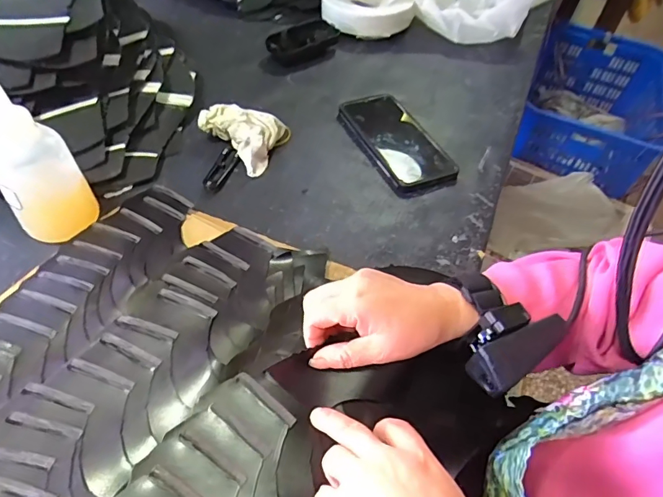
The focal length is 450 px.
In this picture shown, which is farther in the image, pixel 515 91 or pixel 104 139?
pixel 515 91

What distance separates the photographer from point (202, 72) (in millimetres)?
609

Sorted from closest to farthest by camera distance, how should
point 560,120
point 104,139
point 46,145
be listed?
1. point 46,145
2. point 104,139
3. point 560,120

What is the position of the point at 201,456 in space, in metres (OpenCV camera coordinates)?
(-0.083, 0.132, 0.283)

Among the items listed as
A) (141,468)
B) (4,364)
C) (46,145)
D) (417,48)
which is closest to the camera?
(141,468)

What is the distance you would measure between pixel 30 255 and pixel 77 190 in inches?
2.74

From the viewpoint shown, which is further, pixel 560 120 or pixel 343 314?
pixel 560 120

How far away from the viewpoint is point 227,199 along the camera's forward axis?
1.502 feet

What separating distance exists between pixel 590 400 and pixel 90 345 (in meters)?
0.340

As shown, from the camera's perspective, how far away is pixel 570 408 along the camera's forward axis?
27.5 cm

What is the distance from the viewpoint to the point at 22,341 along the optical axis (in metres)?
0.325

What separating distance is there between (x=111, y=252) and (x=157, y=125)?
18.6cm

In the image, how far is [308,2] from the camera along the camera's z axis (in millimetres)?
724

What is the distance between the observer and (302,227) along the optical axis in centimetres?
44.3

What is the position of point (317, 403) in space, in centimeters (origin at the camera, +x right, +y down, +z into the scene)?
(-1.0, 10.7, 30.9)

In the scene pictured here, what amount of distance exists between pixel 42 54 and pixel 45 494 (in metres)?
0.372

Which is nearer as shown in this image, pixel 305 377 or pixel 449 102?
pixel 305 377

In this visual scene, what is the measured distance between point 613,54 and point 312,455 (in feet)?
5.942

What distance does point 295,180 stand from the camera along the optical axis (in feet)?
1.605

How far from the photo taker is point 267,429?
29.6 cm

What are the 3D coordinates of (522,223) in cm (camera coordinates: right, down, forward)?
(56.0, -7.4, 130.5)

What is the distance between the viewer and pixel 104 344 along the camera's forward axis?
32.7 centimetres

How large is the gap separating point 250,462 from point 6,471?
5.74 inches
